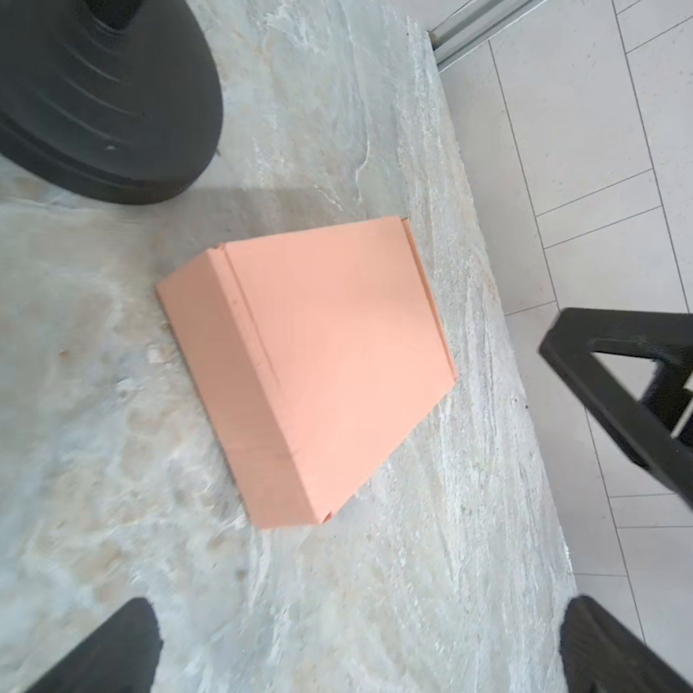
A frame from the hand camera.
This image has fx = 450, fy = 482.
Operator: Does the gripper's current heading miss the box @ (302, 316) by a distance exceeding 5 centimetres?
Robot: no
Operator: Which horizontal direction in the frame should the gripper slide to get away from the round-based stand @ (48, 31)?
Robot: right
